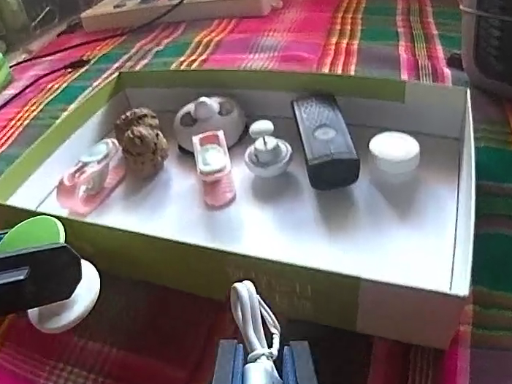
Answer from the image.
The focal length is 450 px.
With columns numbered from the right edge, is the column shift that would bring the small white cap at 392,148 to the centre positive or negative? -> Positive.
Would cropping away the right half of this picture keep the small white cap at 392,148 in view? -> No.
